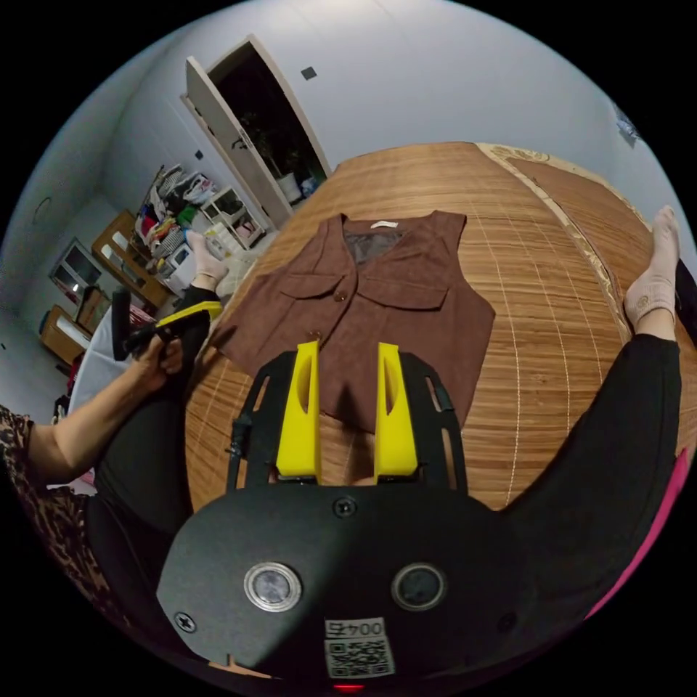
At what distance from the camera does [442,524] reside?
0.131 feet

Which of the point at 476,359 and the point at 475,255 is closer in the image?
the point at 476,359

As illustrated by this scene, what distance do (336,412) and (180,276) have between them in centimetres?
316.7

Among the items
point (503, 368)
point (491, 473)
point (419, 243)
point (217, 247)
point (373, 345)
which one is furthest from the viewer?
point (217, 247)

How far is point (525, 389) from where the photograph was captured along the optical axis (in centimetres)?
20.0

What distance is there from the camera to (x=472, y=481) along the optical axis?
18.2 cm

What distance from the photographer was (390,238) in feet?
1.355

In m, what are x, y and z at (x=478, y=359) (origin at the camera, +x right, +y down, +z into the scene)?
(0.165, 0.006, 0.231)

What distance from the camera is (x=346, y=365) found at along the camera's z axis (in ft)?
0.997

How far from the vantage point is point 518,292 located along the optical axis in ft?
0.844

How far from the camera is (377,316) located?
32.9cm

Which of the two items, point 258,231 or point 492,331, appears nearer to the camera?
point 492,331

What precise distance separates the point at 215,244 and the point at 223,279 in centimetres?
232.0

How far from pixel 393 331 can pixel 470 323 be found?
115 millimetres

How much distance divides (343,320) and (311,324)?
61 mm

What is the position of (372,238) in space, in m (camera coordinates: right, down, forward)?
(0.051, -0.275, 0.437)

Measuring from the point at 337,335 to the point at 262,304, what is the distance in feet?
0.767

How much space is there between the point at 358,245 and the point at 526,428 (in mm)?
474

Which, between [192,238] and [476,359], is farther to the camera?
[192,238]

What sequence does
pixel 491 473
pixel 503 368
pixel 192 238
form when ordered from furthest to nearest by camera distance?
pixel 192 238 > pixel 503 368 > pixel 491 473

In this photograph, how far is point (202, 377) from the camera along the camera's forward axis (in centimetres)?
42.1

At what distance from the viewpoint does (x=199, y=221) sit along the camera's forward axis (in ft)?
6.472

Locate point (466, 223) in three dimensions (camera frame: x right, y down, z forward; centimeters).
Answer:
(27.1, -30.4, 37.1)
